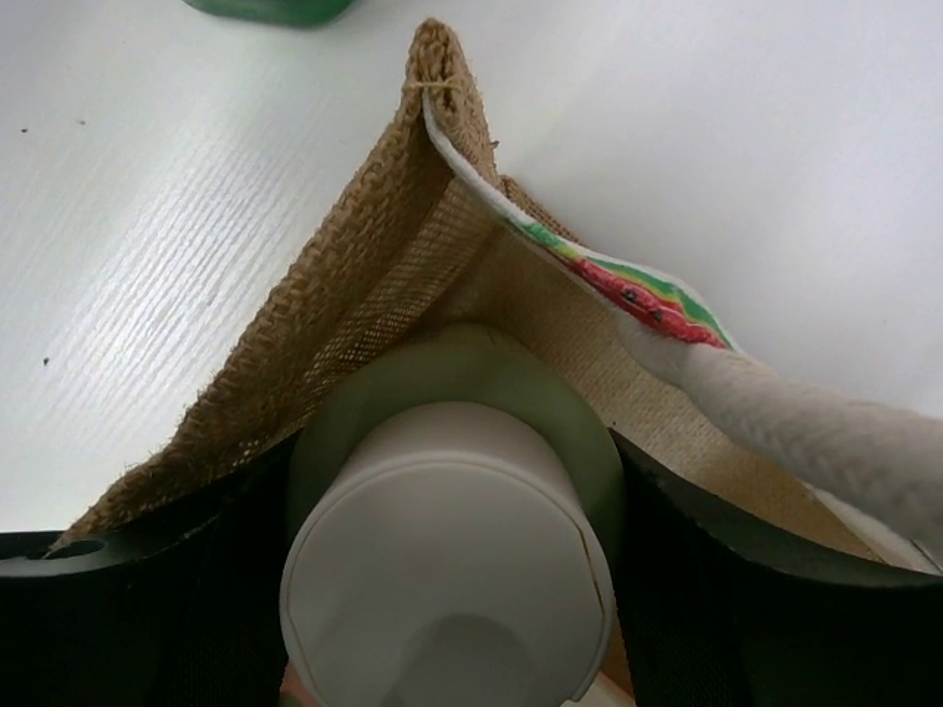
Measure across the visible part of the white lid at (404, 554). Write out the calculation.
Physical size: about 4.4 cm
Endpoints: (289, 554), (601, 554)
Apparent size = 601 - 289 = 312 px
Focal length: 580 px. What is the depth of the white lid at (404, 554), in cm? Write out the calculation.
Distance = focal length * physical size / apparent size = 580 * 4.4 / 312 = 8.2 cm
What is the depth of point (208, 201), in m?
0.228
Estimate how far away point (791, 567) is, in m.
0.066
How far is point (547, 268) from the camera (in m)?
0.224
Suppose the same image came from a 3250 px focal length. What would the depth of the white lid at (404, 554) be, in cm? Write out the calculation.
Distance = focal length * physical size / apparent size = 3250 * 4.4 / 312 = 45.8 cm
